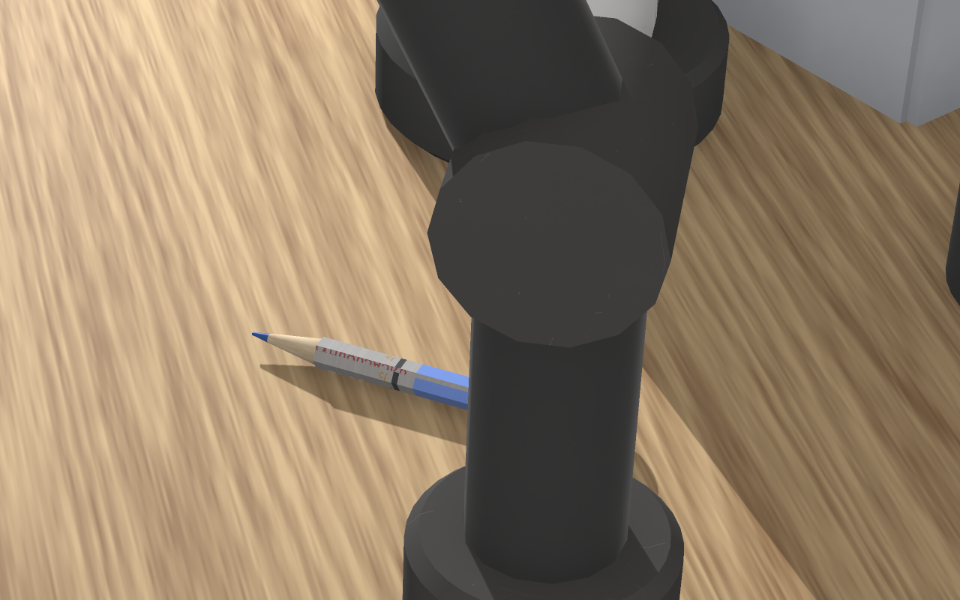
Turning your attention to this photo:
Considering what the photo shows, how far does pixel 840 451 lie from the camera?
815 mm

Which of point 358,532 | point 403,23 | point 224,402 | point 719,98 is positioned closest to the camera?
point 403,23

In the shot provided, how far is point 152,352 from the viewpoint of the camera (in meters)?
0.85

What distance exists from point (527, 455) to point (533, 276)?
0.211 feet

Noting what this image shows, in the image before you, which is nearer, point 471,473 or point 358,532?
point 471,473

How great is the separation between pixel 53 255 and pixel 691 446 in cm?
23.3

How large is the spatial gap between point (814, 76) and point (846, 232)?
0.11 metres

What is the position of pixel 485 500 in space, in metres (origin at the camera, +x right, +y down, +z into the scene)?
(0.002, 0.054, 0.700)

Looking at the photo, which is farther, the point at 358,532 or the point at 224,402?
the point at 224,402

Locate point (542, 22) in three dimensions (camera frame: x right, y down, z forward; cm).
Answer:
(1.5, -6.6, 61.7)

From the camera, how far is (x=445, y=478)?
0.74 m

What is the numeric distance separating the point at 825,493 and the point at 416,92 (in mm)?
233

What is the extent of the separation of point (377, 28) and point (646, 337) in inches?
7.01

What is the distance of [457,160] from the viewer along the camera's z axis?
24.90 inches

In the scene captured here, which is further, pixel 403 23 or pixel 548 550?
pixel 548 550

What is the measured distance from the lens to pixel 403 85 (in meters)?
0.94

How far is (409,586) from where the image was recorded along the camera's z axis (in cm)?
72.0

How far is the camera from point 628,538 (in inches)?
28.45

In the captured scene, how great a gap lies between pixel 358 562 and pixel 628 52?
0.625 feet

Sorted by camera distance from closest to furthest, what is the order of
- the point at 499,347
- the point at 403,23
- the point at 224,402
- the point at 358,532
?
the point at 403,23, the point at 499,347, the point at 358,532, the point at 224,402

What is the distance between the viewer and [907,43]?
964 millimetres

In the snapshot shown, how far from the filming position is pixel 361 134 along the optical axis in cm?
96.1

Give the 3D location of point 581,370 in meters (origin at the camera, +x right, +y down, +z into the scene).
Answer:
(0.026, 0.018, 0.666)
